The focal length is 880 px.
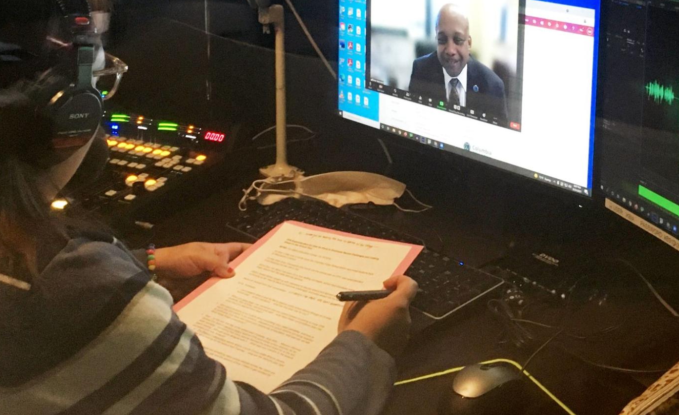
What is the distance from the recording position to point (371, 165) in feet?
4.78

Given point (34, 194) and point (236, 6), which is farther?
point (236, 6)

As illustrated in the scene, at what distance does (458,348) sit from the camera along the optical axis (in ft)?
3.15

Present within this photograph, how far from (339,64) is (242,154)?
215mm

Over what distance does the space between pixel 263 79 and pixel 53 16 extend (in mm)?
812

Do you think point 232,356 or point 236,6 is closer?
point 232,356

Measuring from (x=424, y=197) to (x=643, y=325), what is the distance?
1.43 feet

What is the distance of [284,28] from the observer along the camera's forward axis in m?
1.47

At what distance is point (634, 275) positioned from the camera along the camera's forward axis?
1.10 meters

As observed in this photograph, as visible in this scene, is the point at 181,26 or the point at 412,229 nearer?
the point at 412,229

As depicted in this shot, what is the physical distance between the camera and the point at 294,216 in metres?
1.25

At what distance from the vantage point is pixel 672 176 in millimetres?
962

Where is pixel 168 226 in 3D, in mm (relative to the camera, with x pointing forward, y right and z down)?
(1226, -239, 27)

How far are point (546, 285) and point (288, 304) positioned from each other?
0.32 m

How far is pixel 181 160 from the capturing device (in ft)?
4.47

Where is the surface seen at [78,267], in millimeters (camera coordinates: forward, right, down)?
(711, -212, 48)

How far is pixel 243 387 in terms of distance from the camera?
778 millimetres

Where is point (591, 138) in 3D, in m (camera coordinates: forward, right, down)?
(1.08, 0.31, -0.08)

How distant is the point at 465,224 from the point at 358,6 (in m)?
0.37

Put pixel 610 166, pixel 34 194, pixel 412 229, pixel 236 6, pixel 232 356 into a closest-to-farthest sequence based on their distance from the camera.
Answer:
pixel 34 194, pixel 232 356, pixel 610 166, pixel 412 229, pixel 236 6

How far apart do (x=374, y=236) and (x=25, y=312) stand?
0.56m

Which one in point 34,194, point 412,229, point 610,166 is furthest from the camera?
point 412,229

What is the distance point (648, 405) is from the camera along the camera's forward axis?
2.69 ft
